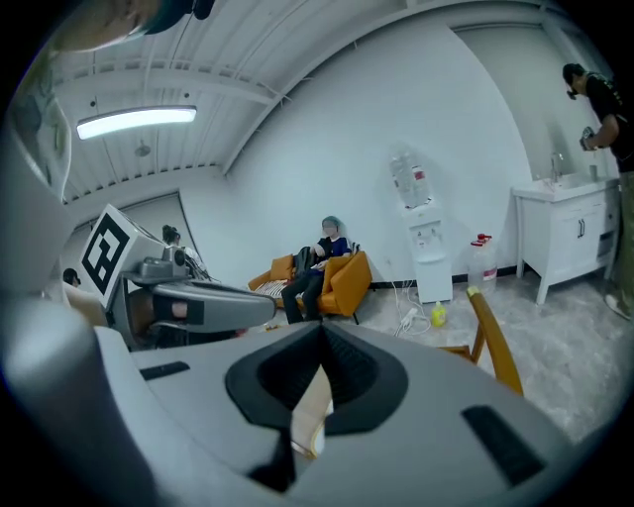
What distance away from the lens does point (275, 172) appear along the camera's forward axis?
1.98 metres

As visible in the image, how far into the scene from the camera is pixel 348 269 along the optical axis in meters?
1.32

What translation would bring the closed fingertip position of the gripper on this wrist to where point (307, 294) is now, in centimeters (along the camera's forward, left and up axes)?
(125.7, 12.6, -35.4)

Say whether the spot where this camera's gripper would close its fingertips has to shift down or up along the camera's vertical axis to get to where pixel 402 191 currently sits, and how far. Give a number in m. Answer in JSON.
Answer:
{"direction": "up", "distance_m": 0.531}

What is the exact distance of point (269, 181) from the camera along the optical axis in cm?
211.0

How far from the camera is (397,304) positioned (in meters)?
1.33

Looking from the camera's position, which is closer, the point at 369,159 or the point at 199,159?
the point at 369,159

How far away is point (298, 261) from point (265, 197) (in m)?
1.21

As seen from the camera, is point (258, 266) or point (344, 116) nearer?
point (344, 116)

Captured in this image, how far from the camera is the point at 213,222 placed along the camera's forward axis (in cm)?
242.0

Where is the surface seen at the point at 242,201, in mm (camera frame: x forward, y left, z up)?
(2760, 1633, 1027)

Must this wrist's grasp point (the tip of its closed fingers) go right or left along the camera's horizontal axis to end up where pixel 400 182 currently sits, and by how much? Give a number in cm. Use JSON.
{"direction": "right", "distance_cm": 62.7}

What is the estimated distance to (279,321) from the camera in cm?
182.4

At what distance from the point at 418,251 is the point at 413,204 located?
375 millimetres

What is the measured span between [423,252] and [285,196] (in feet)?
6.00

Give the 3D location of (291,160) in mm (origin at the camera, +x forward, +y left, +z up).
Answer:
(1765, 395, 1195)

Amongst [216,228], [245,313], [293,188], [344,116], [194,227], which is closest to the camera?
[245,313]

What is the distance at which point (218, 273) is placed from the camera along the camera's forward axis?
7.858ft

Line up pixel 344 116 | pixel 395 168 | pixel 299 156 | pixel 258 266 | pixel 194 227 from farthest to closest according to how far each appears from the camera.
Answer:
pixel 258 266 > pixel 194 227 > pixel 299 156 > pixel 344 116 > pixel 395 168

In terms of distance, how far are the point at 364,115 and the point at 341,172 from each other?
63.1cm

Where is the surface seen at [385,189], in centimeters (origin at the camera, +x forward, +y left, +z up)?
(129.6, -61.1, 59.0)

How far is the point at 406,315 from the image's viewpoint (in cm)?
112.9

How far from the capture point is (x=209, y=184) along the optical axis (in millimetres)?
2384

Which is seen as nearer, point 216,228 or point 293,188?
point 293,188

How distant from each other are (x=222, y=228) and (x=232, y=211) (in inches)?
16.66

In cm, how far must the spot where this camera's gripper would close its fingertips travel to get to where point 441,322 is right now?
126.8

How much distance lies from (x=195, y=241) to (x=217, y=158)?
64.61 inches
